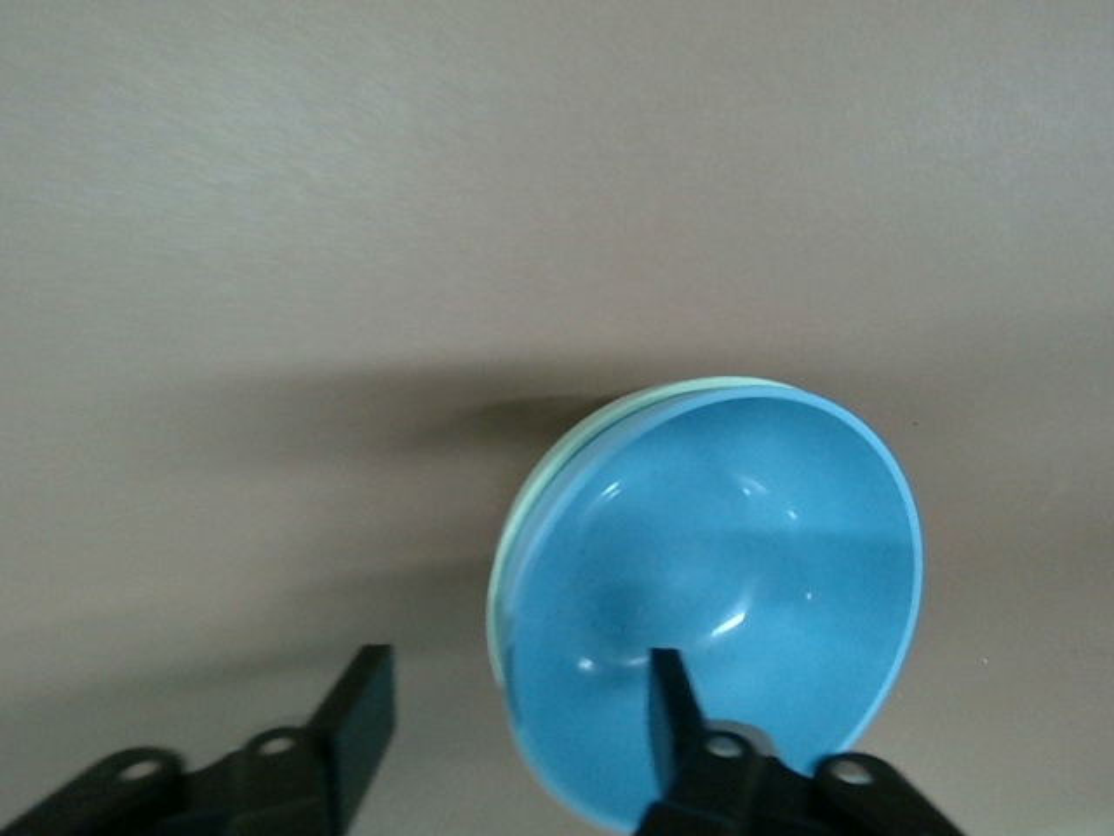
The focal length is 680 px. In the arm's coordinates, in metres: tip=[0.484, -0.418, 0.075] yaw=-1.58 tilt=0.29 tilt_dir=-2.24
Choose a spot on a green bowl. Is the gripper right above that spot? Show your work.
Green bowl: pixel (500, 594)
Going straight down, the gripper lands at: (506, 634)
Gap right in the image ≈ 0.000 m
Gap up in the image ≈ 0.010 m
Image right, in the arm's axes = (cos(yaw), sin(yaw)) = (cos(-1.58), sin(-1.58)) = (-0.009, -1.000)
Image up, in the arm's axes = (-sin(yaw), cos(yaw)) = (1.000, -0.009)
Move = gap right * image right + gap up * image up = 0.000 * (-0.009, -1.000) + 0.010 * (1.000, -0.009) = (0.010, 0.000) m
Target = tip + move = (0.484, -0.418) + (0.010, 0.000) = (0.494, -0.418) m
Distance to move = sqrt(0.010^2 + 0.000^2) = 0.010 m
Lined up (within 0.02 m)? 0.010 < 0.02, so yes
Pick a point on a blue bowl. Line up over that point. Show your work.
Blue bowl: pixel (731, 591)
Going straight down, the gripper lands at: (506, 634)
Gap right in the image ≈ 0.086 m
Gap up in the image ≈ -0.019 m (measured in the arm's xy plane; from this camera angle, the point appears above the landing spot)
Image right, in the arm's axes = (cos(yaw), sin(yaw)) = (cos(-1.58), sin(-1.58)) = (-0.009, -1.000)
Image up, in the arm's axes = (-sin(yaw), cos(yaw)) = (1.000, -0.009)
Move = gap right * image right + gap up * image up = 0.086 * (-0.009, -1.000) + (-0.019) * (1.000, -0.009) = (-0.020, -0.086) m
Target = tip + move = (0.484, -0.418) + (-0.020, -0.086) = (0.464, -0.504) m
Distance to move = sqrt((-0.020)^2 + (-0.086)^2) = 0.088 m
Lined up before the move (within 0.02 m)? 0.088 >= 0.02, so no
